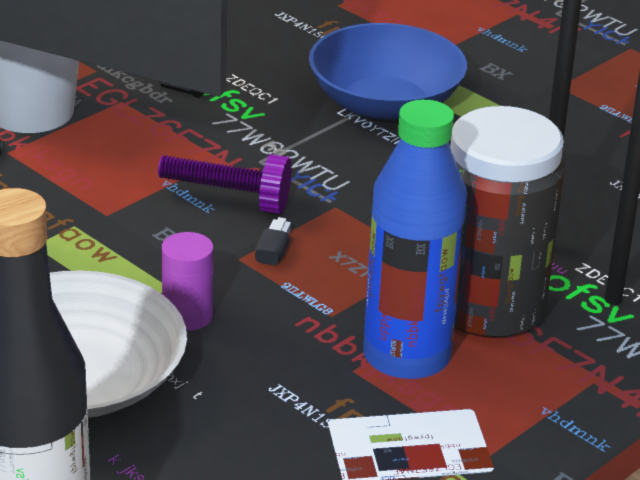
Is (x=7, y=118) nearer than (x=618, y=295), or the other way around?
(x=618, y=295)

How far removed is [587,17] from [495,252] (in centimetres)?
44.9

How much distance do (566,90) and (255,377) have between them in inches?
10.36

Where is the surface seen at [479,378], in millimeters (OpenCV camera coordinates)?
(95, 82, 1138)

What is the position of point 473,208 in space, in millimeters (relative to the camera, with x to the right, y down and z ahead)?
(90, -18, 1117)

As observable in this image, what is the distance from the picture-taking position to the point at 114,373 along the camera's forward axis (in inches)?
44.17

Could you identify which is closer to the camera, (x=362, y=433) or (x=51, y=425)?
(x=51, y=425)

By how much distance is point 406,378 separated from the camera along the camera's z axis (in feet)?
3.72

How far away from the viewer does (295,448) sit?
1079mm

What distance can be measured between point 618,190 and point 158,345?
0.36 m

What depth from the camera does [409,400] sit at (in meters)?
1.12

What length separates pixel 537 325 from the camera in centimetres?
118.4

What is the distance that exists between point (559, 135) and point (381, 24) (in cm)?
33.4

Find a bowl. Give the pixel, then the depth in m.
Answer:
(386,67), 1.427 m

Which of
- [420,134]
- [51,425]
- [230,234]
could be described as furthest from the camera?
[230,234]

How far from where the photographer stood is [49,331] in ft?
2.89

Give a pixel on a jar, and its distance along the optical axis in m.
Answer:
(506, 218), 1.114 m

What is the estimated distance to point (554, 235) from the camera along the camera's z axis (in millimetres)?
1148

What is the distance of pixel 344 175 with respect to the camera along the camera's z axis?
4.320 ft
